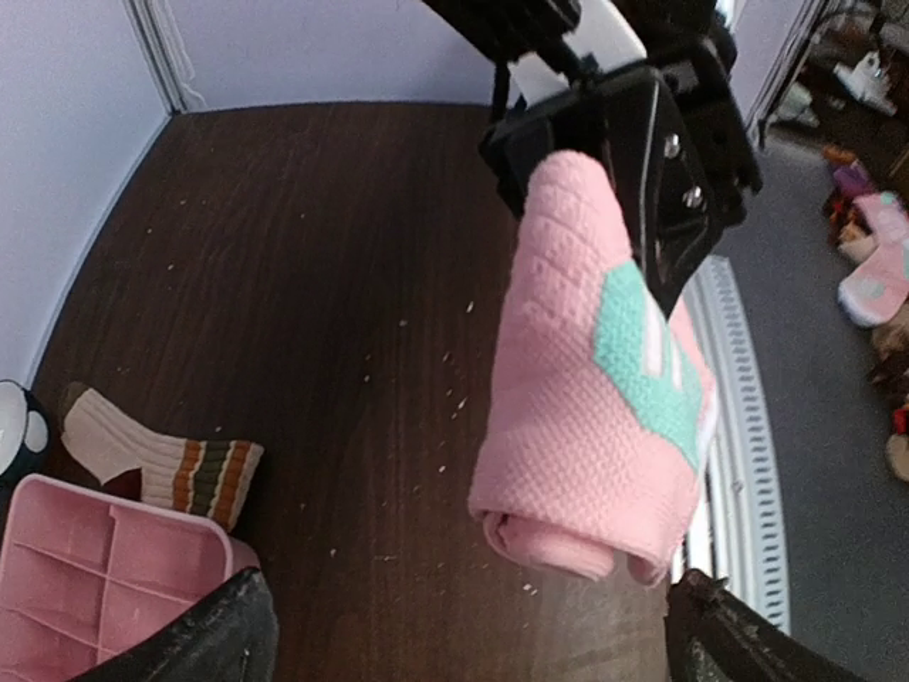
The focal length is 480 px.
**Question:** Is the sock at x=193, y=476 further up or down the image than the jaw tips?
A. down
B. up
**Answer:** B. up

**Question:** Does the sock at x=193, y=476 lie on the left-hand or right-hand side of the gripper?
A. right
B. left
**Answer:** B. left

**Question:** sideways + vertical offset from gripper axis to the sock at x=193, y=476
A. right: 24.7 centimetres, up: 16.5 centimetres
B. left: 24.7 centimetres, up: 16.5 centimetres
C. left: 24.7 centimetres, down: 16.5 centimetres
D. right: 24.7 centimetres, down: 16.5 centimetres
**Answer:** C. left: 24.7 centimetres, down: 16.5 centimetres

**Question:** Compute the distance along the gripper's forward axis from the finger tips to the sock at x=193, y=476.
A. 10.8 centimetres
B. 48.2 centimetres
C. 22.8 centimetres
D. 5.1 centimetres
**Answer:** C. 22.8 centimetres

